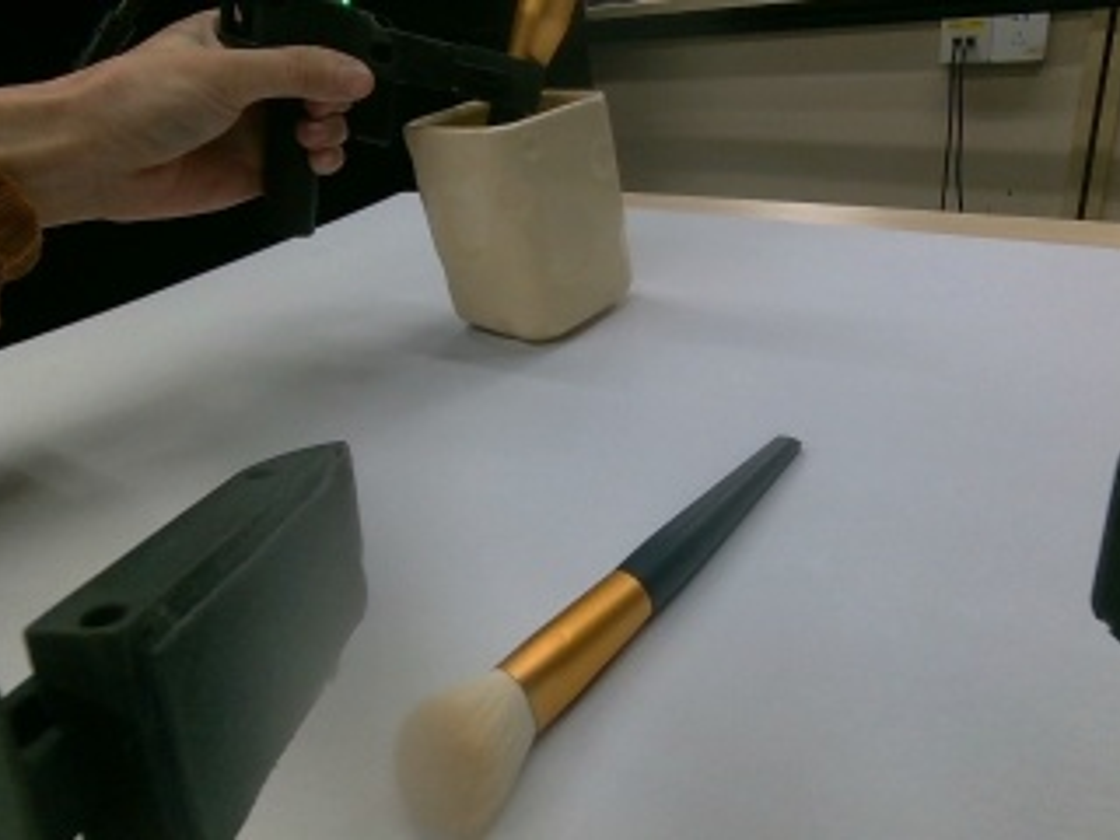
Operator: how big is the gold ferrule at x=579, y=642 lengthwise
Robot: 4.3cm
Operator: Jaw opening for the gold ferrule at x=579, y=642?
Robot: 1.9cm
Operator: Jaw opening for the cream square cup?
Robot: 9.7cm
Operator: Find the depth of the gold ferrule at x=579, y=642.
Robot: 19.9cm
